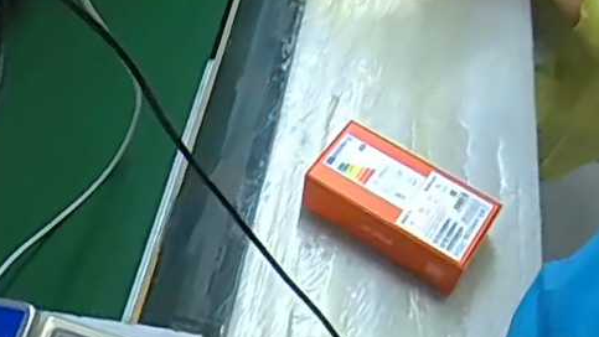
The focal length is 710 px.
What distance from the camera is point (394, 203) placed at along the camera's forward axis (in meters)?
0.699

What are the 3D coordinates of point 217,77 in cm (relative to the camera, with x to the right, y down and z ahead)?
(-10.0, -11.1, 86.4)

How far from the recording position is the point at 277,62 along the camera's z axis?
878 millimetres

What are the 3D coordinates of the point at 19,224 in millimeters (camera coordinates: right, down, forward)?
(-264, 53, 669)

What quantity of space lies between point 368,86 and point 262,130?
0.141 meters

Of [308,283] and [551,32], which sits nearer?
[308,283]

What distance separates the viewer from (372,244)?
2.358 ft

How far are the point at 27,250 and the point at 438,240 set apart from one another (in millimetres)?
395

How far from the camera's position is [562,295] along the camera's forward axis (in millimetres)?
386

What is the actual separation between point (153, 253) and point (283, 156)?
180mm

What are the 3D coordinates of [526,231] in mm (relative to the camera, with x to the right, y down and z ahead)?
(247, 68, 768)

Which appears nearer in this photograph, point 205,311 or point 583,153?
point 205,311

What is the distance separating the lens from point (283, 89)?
0.857 metres

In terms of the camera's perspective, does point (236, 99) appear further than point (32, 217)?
Yes

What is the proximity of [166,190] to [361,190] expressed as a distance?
0.203 m

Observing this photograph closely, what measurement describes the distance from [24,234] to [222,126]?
24.5cm

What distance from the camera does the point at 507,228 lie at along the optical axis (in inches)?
30.10

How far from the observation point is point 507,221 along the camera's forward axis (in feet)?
2.520

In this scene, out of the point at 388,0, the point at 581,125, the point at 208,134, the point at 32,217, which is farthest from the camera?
the point at 581,125

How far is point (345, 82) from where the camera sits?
0.863 m

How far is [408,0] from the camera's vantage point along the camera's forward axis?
0.987 m

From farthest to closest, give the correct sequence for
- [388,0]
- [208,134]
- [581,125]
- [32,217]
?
1. [581,125]
2. [388,0]
3. [208,134]
4. [32,217]

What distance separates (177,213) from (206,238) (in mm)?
40
